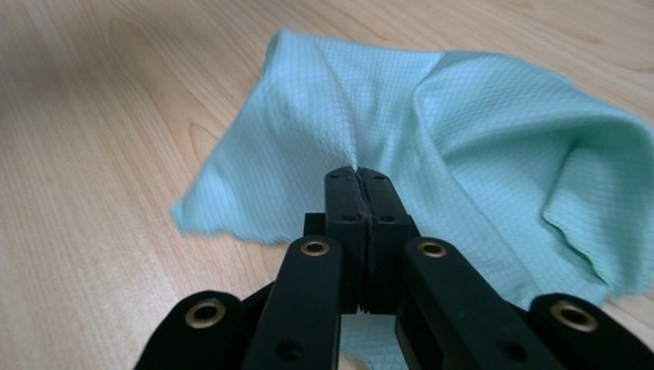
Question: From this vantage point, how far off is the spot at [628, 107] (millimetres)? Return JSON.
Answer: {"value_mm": 177}

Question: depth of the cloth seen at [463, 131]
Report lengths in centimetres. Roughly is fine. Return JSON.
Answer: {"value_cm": 15}

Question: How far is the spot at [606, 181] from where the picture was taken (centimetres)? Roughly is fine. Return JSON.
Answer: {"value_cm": 14}

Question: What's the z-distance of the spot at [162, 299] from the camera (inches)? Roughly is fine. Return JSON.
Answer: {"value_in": 6}

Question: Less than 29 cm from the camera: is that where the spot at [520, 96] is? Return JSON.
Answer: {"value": true}

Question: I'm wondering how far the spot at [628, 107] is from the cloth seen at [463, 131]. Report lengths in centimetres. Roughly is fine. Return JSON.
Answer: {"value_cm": 10}

